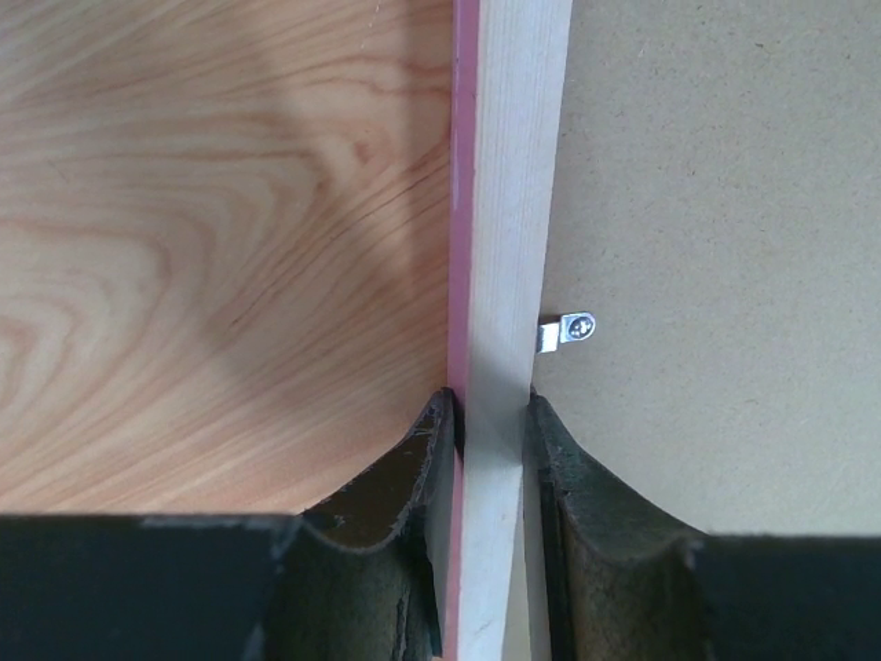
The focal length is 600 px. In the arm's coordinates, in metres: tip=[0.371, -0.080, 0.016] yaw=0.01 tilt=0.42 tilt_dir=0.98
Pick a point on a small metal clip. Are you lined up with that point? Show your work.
Small metal clip: pixel (569, 329)
Where the gripper would land: (491, 406)
Gap right in the image ≈ 0.021 m
Gap up in the image ≈ 0.016 m
Image right, in the arm's axes = (cos(yaw), sin(yaw)) = (cos(0.01), sin(0.01)) = (1.000, 0.010)
Image up, in the arm's axes = (-sin(yaw), cos(yaw)) = (-0.010, 1.000)
Move = gap right · image right + gap up · image up = 0.021 · (1.000, 0.010) + 0.016 · (-0.010, 1.000) = (0.021, 0.016) m
Target = tip + move = (0.371, -0.080) + (0.021, 0.016) = (0.392, -0.064) m
Length of the move = √(0.021² + 0.016²) = 0.026 m
Lined up (within 0.02 m)? 0.026 ≥ 0.02, so no
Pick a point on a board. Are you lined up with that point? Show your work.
Board: pixel (175, 154)
Where the gripper would land: (491, 406)
Gap right in the image ≈ -0.059 m
Gap up in the image ≈ 0.064 m
Image right, in the arm's axes = (cos(yaw), sin(yaw)) = (cos(0.01), sin(0.01)) = (1.000, 0.010)
Image up, in the arm's axes = (-sin(yaw), cos(yaw)) = (-0.010, 1.000)
Move = gap right · image right + gap up · image up = -0.059 · (1.000, 0.010) + 0.064 · (-0.010, 1.000) = (-0.060, 0.063) m
Target = tip + move = (0.371, -0.080) + (-0.060, 0.063) = (0.311, -0.017) m
Length of the move = √((-0.060)² + 0.063²) = 0.087 m
Lined up (within 0.02 m)? 0.087 ≥ 0.02, so no
